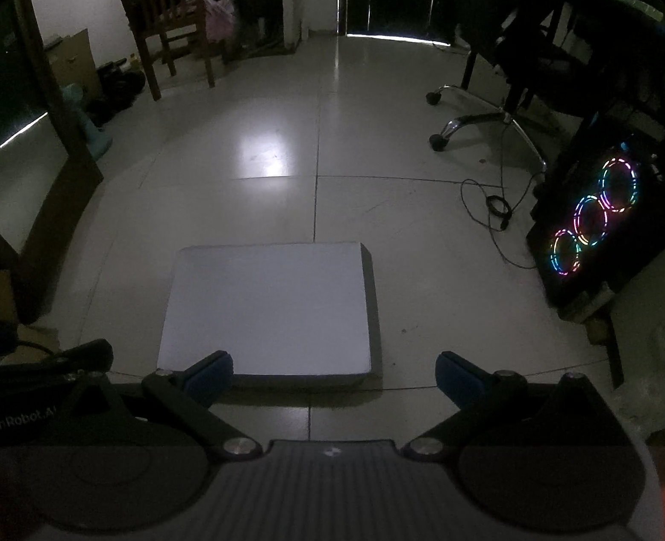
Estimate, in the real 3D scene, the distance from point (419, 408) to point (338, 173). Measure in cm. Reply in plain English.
The direct distance between point (419, 408) and point (338, 173) works out to 71.5 centimetres.

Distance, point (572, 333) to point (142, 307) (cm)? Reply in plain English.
Between point (572, 333) and point (142, 307), the distance is 116.0 centimetres.

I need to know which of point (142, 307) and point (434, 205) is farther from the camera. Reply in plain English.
Out of point (142, 307) and point (434, 205), the one further from the camera is point (434, 205).

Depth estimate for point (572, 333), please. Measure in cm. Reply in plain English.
Relative to the camera, point (572, 333) sits at a depth of 70.1 centimetres.

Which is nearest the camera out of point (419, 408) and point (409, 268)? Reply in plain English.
Looking at point (419, 408) and point (409, 268), the camera sits closer to point (419, 408).

